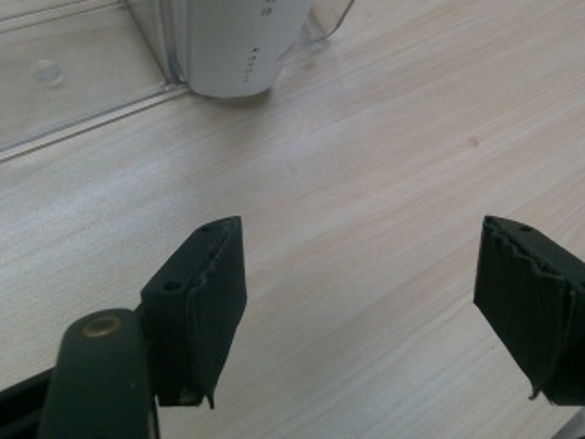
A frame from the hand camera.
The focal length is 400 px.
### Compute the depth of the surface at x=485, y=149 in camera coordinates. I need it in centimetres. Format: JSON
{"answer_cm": 20.2}

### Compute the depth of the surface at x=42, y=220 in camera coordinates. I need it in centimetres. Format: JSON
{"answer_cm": 15.1}

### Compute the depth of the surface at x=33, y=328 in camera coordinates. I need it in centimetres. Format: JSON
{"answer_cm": 14.5}

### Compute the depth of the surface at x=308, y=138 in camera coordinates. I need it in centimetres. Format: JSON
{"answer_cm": 18.0}

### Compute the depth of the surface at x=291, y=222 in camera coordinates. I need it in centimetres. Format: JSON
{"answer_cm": 17.3}

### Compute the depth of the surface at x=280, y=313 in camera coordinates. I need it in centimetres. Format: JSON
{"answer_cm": 16.7}

